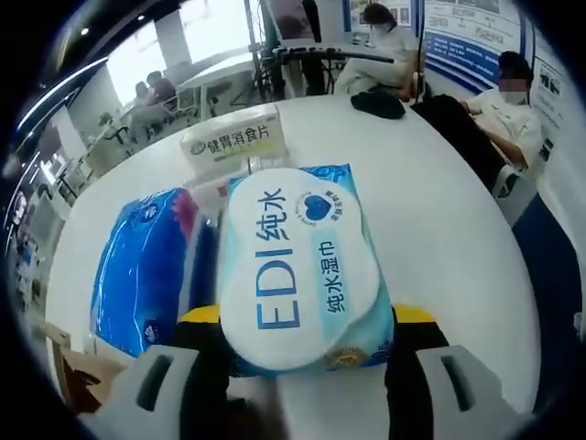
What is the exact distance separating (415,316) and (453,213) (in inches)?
5.63

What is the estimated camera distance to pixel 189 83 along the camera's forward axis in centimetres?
118.9

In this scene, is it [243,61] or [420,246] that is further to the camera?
[243,61]

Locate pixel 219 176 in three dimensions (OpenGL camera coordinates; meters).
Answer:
(-0.086, 0.046, -0.181)

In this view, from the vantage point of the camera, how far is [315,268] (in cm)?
8.4

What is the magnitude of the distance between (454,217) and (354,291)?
162 mm

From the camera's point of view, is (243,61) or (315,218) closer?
(315,218)

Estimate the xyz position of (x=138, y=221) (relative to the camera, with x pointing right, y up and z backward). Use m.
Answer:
(-0.130, 0.000, -0.111)

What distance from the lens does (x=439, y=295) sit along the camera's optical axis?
11.9 centimetres

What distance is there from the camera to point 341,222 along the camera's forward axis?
9.7 centimetres

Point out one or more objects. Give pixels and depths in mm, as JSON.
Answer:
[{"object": "blue tissue pack", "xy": [146, 266], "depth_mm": 95}, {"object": "wet-wipe pack", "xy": [298, 271], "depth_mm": 83}]

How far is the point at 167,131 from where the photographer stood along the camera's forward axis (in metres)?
2.00

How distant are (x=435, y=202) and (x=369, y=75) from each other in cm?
123.9

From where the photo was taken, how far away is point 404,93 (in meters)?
0.98

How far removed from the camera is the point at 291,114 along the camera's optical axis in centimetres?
30.4

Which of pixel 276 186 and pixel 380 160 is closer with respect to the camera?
pixel 276 186

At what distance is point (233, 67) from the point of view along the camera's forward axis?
1.17 meters

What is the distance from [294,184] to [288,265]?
1.94 inches
